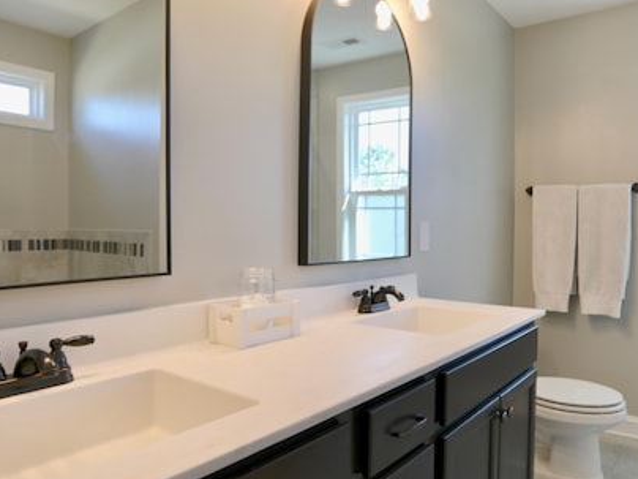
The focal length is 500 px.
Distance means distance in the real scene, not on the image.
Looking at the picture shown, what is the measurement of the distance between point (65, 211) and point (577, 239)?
263 centimetres

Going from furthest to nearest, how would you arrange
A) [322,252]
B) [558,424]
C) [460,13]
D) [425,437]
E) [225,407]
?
[460,13]
[558,424]
[322,252]
[425,437]
[225,407]

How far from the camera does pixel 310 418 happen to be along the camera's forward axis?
81cm

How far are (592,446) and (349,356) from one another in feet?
5.56

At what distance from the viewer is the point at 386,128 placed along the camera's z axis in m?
1.99

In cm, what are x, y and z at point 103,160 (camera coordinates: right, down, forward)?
(-48, -18, 119)

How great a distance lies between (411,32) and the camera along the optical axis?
6.92ft

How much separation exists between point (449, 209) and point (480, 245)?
430mm

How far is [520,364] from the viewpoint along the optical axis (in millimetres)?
1584

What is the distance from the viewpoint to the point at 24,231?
3.51 feet

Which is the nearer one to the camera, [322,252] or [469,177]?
[322,252]

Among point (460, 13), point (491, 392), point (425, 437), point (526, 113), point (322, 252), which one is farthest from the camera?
point (526, 113)

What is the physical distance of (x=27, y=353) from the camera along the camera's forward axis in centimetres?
99

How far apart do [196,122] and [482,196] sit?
1.82 metres

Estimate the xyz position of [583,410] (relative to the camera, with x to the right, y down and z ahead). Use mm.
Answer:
(1137, 734, 2005)

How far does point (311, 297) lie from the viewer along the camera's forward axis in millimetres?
1630

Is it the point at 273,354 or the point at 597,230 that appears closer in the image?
the point at 273,354

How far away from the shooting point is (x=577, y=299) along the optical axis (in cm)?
285

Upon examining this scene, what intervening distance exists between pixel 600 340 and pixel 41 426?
2833 mm

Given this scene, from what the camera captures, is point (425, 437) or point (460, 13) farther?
point (460, 13)

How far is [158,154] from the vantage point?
4.20ft

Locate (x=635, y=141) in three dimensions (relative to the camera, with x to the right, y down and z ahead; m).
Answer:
(1.77, -0.55, 2.61)

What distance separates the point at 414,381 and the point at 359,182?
3.13 feet
